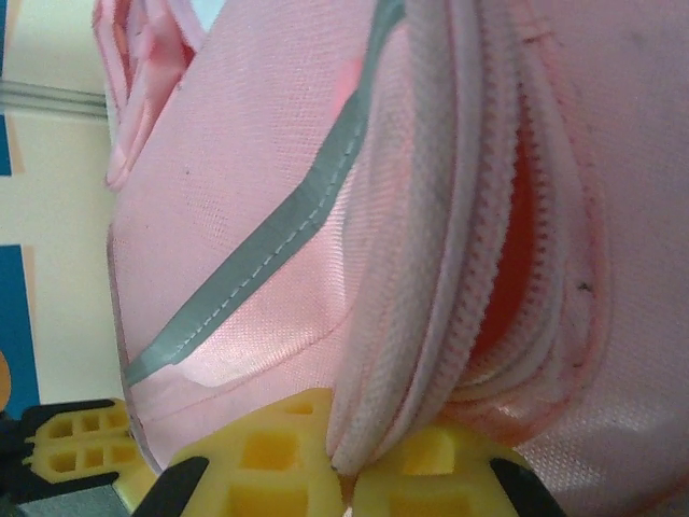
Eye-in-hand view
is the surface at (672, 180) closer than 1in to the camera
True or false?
False
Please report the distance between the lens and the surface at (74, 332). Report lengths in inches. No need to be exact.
27in
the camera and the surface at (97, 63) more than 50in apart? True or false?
False
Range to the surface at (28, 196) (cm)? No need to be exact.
66cm
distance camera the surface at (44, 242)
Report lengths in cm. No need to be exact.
67cm
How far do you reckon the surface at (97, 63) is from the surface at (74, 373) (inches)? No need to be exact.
19in
